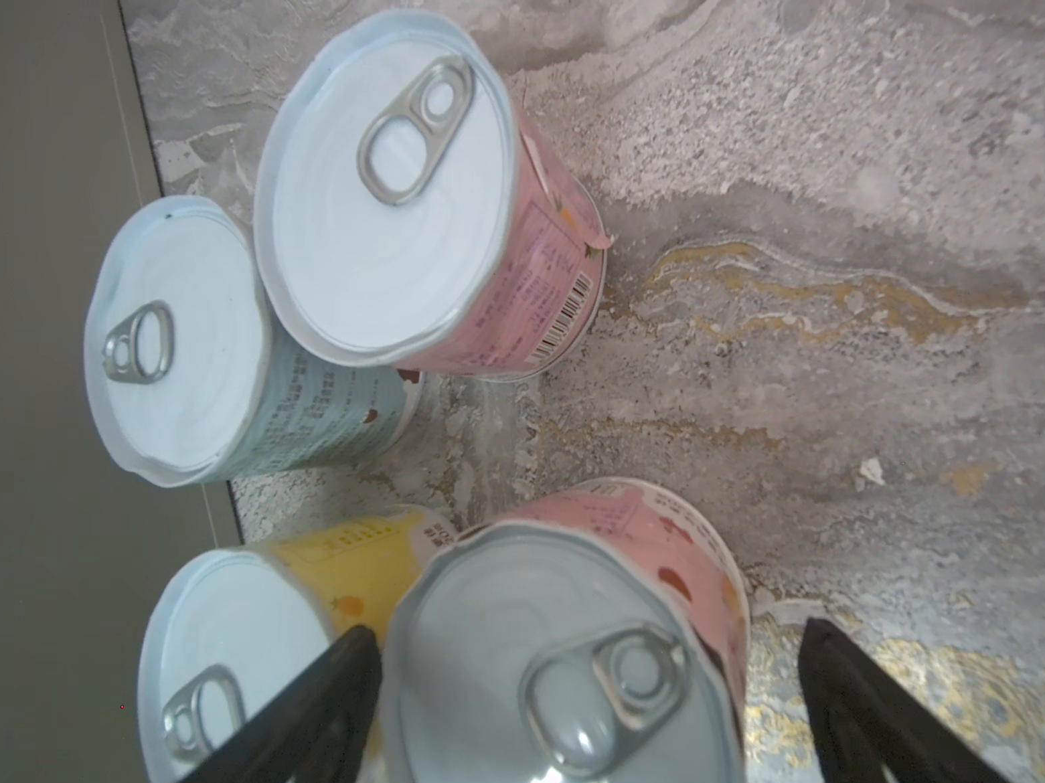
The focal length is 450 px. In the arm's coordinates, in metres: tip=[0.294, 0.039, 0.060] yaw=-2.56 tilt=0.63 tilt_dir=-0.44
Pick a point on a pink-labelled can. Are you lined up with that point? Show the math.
Pink-labelled can: pixel (433, 243)
Going straight down, the gripper lands at: (634, 575)
Error right in the picture ≈ -0.029 m
Error up in the picture ≈ 0.081 m
Picture right, in the arm's axes = (cos(yaw), sin(yaw)) = (cos(-2.56), sin(-2.56)) = (-0.836, -0.549)
Picture up, in the arm's axes = (-sin(yaw), cos(yaw)) = (0.549, -0.836)
Move = error right × picture right + error up × picture up = -0.029 × (-0.836, -0.549) + 0.081 × (0.549, -0.836) = (0.069, -0.052) m
New position = tip + move = (0.294, 0.039) + (0.069, -0.052) = (0.363, -0.013) m
Distance to move = √(0.069² + (-0.052)²) = 0.086 m
Lined up (within 0.02 m)? 0.086 ≥ 0.02, so no
